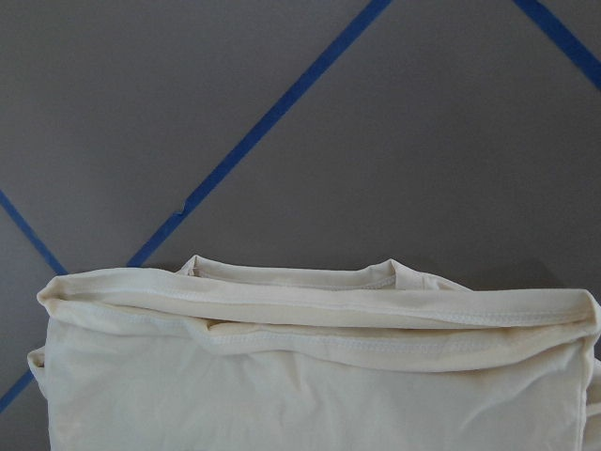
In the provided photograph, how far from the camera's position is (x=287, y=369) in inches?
12.38

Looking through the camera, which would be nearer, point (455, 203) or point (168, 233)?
point (455, 203)

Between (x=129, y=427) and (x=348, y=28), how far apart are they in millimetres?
354

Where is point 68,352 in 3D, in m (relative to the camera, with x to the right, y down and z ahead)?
(-0.194, 0.107, 0.360)

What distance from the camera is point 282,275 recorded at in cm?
31.3

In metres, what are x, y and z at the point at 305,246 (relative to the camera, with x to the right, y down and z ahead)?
(0.003, 0.016, 0.311)

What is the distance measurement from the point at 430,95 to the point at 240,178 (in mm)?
142

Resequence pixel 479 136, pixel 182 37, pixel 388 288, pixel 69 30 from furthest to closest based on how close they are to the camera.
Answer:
1. pixel 69 30
2. pixel 182 37
3. pixel 388 288
4. pixel 479 136

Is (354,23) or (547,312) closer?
(547,312)

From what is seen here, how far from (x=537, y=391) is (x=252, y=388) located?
0.629 ft

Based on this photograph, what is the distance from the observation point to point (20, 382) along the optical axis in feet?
1.338

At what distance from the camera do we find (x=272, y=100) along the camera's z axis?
1.004 feet

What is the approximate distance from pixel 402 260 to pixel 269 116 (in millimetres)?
137

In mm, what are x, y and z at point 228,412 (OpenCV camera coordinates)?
(-56, 144, 331)

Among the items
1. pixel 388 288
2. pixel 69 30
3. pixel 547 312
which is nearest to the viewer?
pixel 547 312

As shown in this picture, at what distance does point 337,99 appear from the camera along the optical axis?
294 millimetres

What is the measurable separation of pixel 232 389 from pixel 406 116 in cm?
23.4

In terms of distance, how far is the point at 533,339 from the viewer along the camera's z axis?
0.257 meters

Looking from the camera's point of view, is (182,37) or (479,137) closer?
(479,137)

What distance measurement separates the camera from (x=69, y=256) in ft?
1.224

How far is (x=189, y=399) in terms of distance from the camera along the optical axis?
342mm

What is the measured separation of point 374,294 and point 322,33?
17.8 centimetres

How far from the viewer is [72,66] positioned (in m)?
0.350
